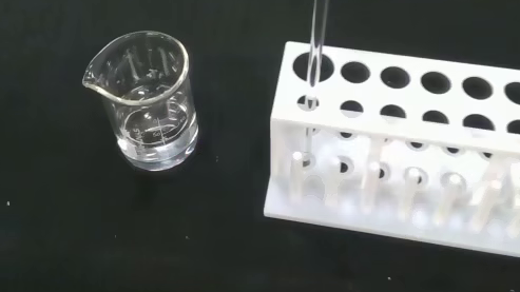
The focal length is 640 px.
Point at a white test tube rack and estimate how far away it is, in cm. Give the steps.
Location: (509, 188)
Edges: (427, 241), (450, 63)
Apparent size = √((450 − 427)² + (241 − 63)²) = 179 px
Real size ≈ 13.2 cm
Depth = focal length × real size ÷ apparent size = 640 × 13.2 ÷ 179 = 47.2 cm
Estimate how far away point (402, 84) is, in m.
0.469
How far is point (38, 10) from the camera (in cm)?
62.4
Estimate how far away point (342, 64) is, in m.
0.468
